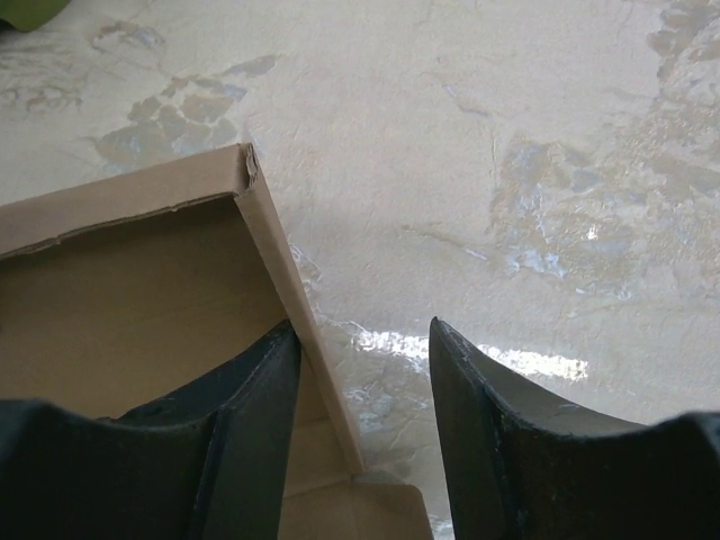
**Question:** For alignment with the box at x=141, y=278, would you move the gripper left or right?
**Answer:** Left

